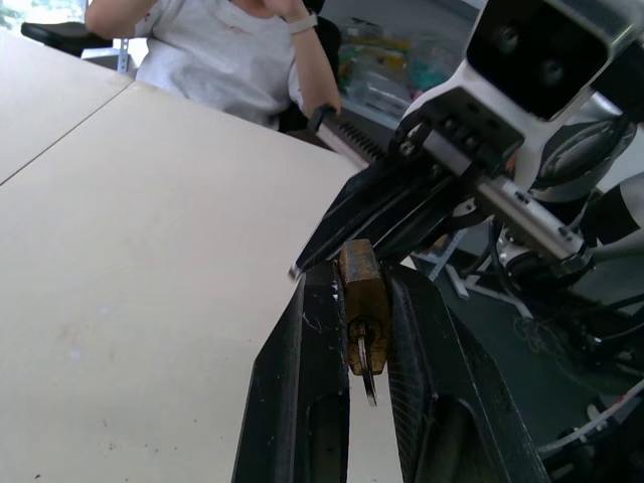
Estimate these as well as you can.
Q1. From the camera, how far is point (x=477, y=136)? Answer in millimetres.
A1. 138 millimetres

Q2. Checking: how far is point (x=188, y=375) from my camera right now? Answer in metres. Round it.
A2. 0.23 metres

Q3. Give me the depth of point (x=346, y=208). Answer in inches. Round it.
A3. 5 inches

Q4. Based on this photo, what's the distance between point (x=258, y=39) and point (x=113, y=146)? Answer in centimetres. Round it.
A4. 65 centimetres

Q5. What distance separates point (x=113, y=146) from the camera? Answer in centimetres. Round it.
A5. 40 centimetres

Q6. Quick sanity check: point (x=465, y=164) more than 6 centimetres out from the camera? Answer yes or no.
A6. yes

